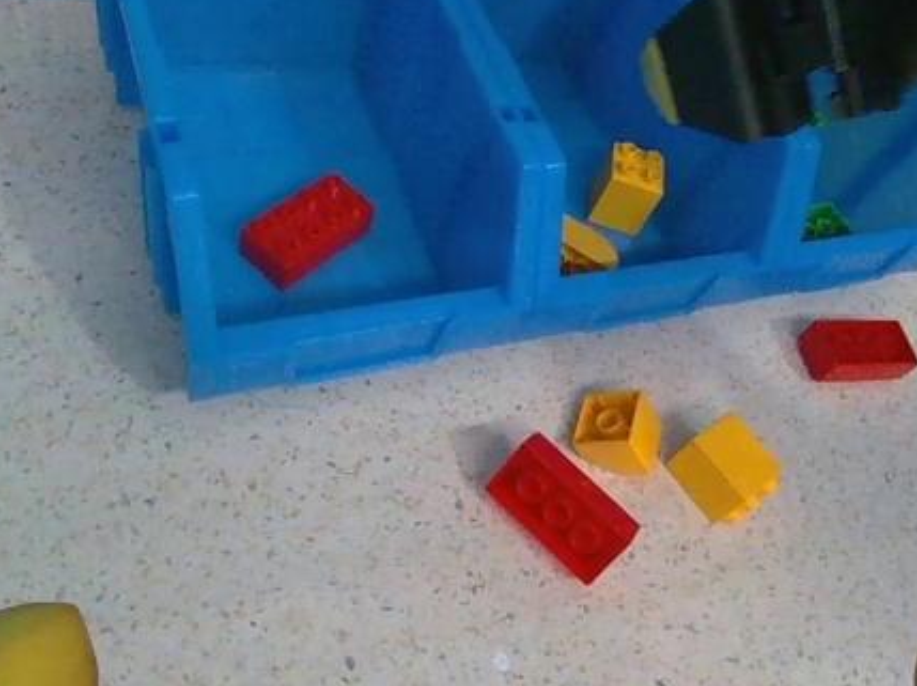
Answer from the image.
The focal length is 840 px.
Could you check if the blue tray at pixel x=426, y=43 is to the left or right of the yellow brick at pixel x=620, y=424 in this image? left
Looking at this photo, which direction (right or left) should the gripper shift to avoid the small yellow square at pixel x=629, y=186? left
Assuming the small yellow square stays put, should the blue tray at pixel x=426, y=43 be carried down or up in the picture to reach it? down
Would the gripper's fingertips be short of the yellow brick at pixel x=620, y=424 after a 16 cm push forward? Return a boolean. true
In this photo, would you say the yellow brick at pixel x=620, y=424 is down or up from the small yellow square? down
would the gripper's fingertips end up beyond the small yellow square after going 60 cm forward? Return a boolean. true
